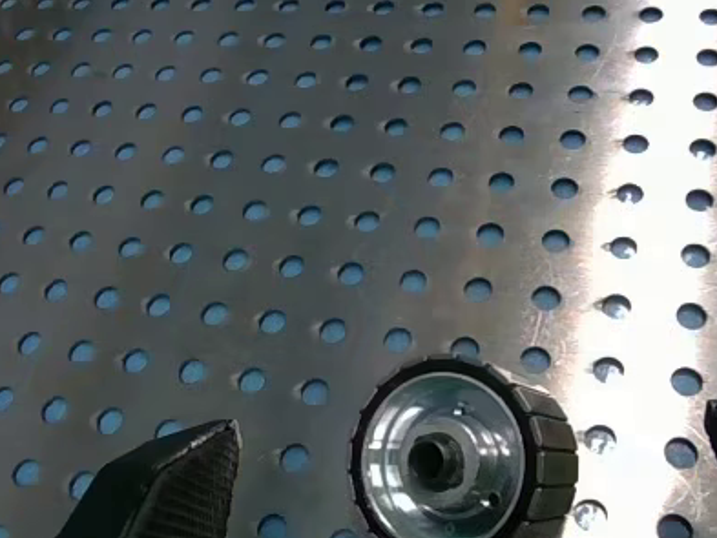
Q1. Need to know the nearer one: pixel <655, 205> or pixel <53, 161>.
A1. pixel <655, 205>

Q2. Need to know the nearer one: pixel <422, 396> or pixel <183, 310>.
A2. pixel <422, 396>

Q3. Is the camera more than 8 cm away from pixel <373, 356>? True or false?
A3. True

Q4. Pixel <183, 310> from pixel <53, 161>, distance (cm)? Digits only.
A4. 7.6

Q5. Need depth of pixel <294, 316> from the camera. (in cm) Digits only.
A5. 17.1

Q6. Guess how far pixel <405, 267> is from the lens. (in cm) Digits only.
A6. 17.1

